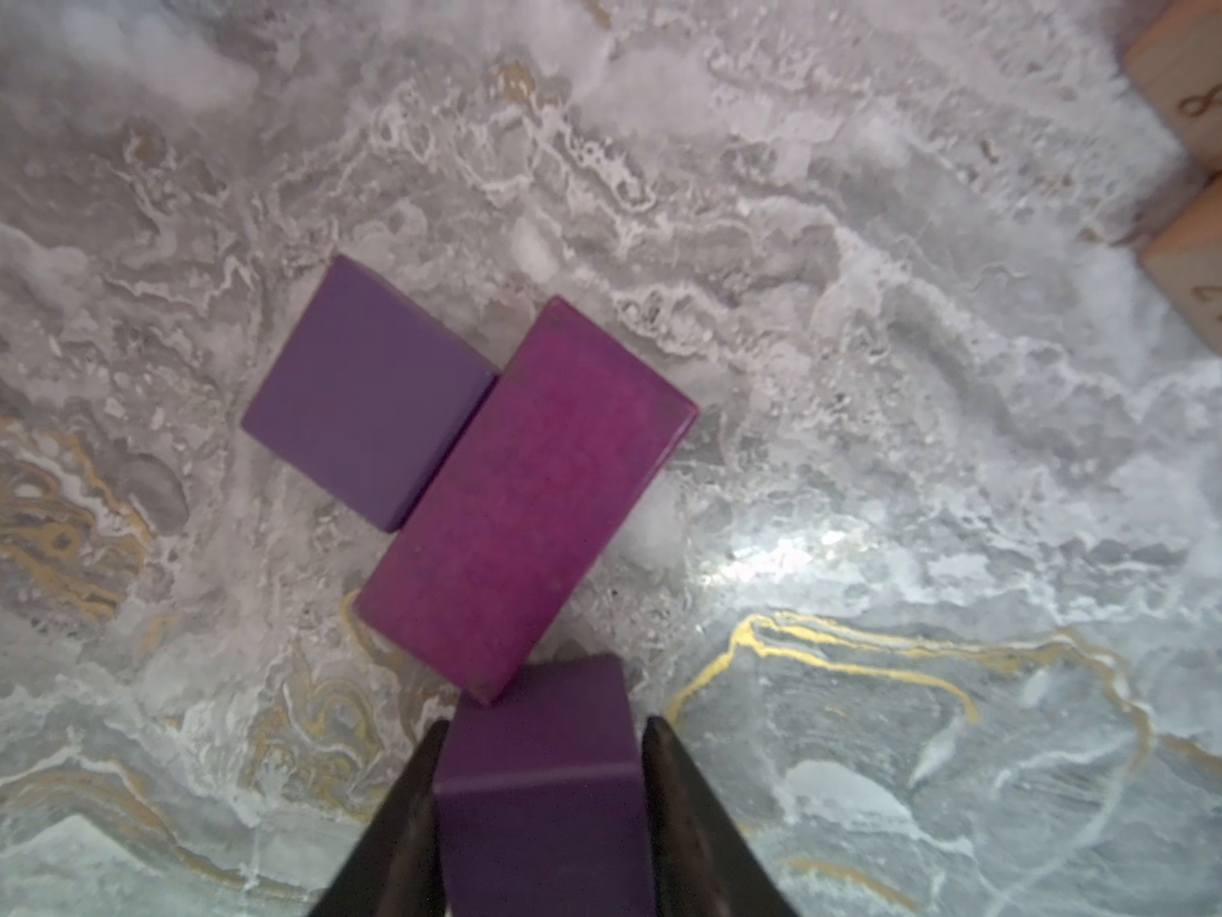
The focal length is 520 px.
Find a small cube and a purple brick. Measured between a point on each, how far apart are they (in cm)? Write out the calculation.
Small cube: at (537, 778), depth ≈ 7.2 cm
Purple brick: at (578, 425), depth ≈ 8.0 cm
Difference in the image plane ≈ 4.7 cm
Depth difference = 8.0 − 7.2 = 0.8 cm
Straight-line distance = √(difference in the image plane² + depth difference²) = √(4.7² + 0.8²) = 4.8 cm
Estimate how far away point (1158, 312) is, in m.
0.09
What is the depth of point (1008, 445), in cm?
9.4
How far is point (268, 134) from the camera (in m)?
0.09
